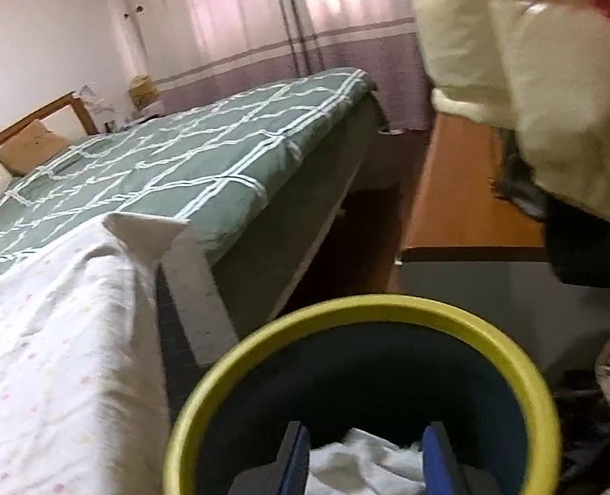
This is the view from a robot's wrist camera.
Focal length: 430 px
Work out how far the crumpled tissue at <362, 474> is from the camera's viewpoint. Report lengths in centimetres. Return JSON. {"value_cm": 27.4}
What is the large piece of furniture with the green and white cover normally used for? It is normally used for sleeping or resting on.
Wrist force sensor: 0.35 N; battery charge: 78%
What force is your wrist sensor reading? 0.35 N
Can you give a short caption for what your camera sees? Gripper above a bin in a bedroom
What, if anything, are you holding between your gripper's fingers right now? Nothing that I can see
